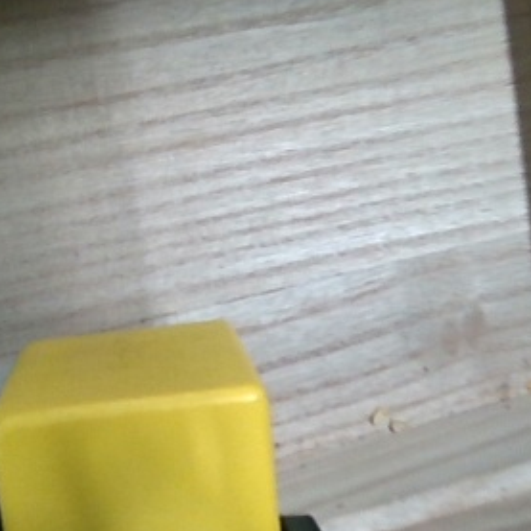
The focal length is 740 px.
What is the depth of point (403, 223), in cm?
21.9
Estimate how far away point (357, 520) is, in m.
0.192
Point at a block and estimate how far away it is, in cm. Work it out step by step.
Position in the image: (135, 487)
Endpoints: (1, 509), (276, 467)
Apparent span = √((276 - 1)² + (509 - 467)²) = 278 px
Actual span ≈ 4.8 cm
Depth = focal length · actual span / apparent span = 740 · 4.8 / 278 = 12.8 cm
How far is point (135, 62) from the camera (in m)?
0.199
